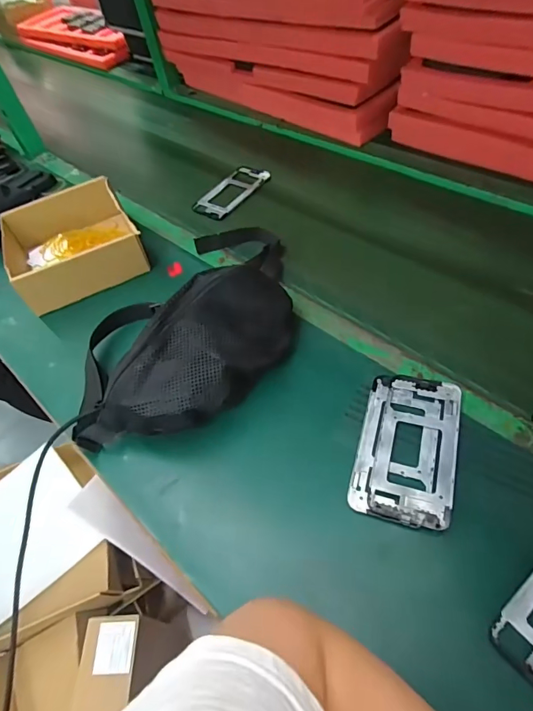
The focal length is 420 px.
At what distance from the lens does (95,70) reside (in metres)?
1.238

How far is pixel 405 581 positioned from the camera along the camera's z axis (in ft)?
1.276

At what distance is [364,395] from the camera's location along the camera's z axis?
471mm

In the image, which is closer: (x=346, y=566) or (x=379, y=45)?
(x=346, y=566)

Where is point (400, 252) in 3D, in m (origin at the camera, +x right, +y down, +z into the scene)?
(0.199, -0.153, 0.616)

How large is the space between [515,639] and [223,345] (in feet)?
1.160

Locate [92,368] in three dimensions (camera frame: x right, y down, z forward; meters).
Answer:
(-0.222, 0.016, 0.529)

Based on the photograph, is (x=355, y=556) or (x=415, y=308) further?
(x=415, y=308)

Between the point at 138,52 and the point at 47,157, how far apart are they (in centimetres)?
57.2

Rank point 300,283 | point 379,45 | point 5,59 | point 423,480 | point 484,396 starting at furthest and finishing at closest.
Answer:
1. point 5,59
2. point 379,45
3. point 300,283
4. point 484,396
5. point 423,480

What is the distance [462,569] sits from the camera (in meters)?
0.369

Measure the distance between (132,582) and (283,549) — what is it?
651mm

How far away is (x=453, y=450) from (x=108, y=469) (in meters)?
0.367

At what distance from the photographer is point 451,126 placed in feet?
2.427

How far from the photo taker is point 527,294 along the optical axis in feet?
1.761

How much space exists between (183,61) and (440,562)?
3.923 feet

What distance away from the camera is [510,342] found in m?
0.502

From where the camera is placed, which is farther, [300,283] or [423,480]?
[300,283]

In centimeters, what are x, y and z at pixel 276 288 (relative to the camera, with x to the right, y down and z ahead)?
(1.3, -8.7, 54.2)

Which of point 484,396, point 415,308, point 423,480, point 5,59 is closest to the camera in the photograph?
point 423,480

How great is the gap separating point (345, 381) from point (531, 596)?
25.5 cm

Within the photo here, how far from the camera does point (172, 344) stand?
0.447 m

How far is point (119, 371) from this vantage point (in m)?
0.432
